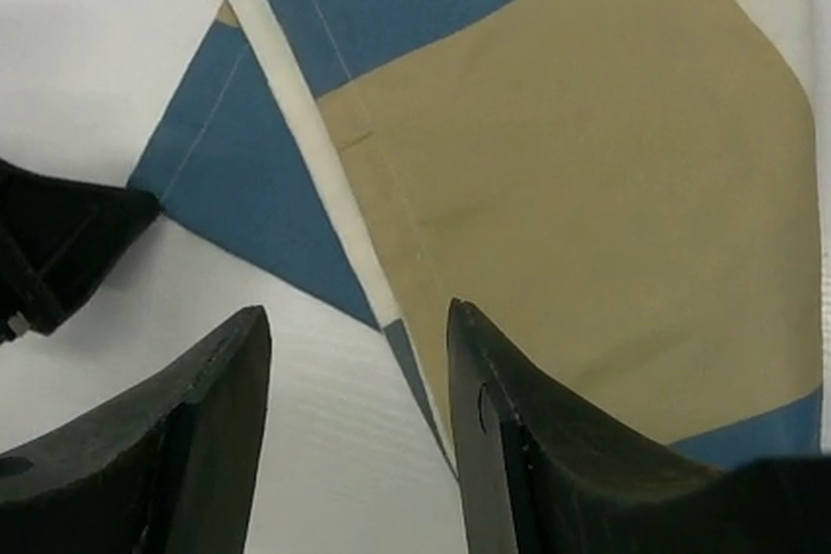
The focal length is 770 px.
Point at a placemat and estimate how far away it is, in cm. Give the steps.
Position in the image: (575, 135)
Edge pixels: (168, 111), (811, 102)
Size in the image = √((811 - 168)² + (111 - 102)²) = 643 px
True size ≈ 28.9 cm
Distance from the camera = focal length · true size / size in the image = 770 · 28.9 / 643 = 34.6 cm
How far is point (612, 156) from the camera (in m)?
0.31
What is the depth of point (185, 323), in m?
0.37
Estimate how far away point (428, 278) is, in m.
0.33
